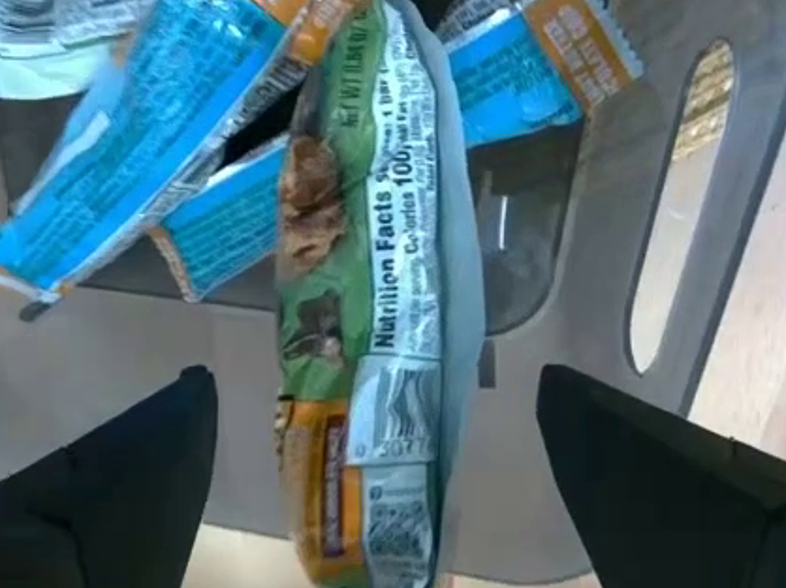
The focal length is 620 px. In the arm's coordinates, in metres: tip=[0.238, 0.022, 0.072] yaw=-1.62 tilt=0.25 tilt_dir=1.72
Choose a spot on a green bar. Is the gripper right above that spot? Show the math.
Green bar: at (367, 318)
Where the gripper would land: (393, 398)
Offset right in the image ≈ -0.005 m
Offset up in the image ≈ 0.015 m
Image right, in the arm's axes = (cos(yaw), sin(yaw)) = (cos(-1.62), sin(-1.62)) = (-0.049, -0.999)
Image up, in the arm's axes = (-sin(yaw), cos(yaw)) = (0.999, -0.049)
Move = offset right × image right + offset up × image up = -0.005 × (-0.049, -0.999) + 0.015 × (0.999, -0.049) = (0.015, 0.004) m
New position = tip + move = (0.238, 0.022) + (0.015, 0.004) = (0.253, 0.026) m
Distance to move = √(0.015² + 0.004²) = 0.016 m
Lined up (within 0.02 m)? 0.016 < 0.02, so yes
